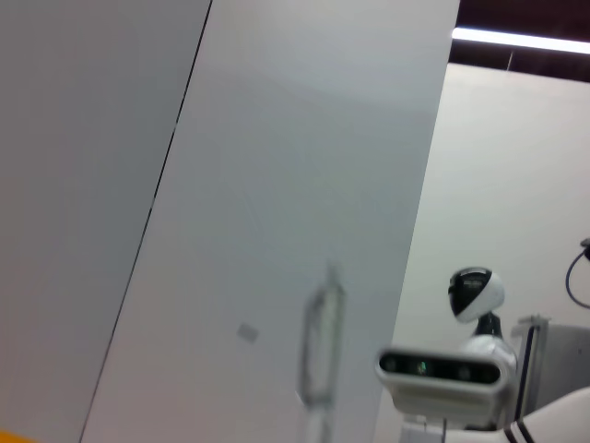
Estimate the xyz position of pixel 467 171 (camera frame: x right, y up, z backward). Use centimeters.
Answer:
(91.5, 27.1, -288.5)

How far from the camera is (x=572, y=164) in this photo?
2854mm

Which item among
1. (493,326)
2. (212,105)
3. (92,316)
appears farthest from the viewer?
(493,326)

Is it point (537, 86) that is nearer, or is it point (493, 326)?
point (493, 326)

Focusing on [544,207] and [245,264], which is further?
[544,207]

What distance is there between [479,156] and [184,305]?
2405mm

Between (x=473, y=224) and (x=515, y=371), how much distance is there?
1145 mm

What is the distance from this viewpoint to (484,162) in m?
2.891

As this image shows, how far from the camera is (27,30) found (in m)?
0.559

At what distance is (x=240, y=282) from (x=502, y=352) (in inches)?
49.78

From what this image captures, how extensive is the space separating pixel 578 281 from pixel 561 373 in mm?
1040

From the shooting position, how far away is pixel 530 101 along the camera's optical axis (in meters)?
2.960

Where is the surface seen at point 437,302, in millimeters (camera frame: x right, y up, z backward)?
(715, -377, -2715)

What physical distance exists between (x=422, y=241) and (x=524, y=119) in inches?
33.31

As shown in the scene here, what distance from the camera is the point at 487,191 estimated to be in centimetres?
285.0

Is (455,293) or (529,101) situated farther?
(529,101)

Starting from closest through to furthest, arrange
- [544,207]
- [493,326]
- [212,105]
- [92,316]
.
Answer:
1. [92,316]
2. [212,105]
3. [493,326]
4. [544,207]

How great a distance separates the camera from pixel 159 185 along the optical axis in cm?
88.0

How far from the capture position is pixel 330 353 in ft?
2.592

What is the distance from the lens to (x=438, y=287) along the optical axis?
2735mm

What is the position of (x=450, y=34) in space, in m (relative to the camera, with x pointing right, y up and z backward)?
(0.252, 0.295, -0.883)

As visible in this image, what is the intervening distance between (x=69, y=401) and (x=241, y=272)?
0.287m

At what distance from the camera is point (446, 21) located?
88.8cm
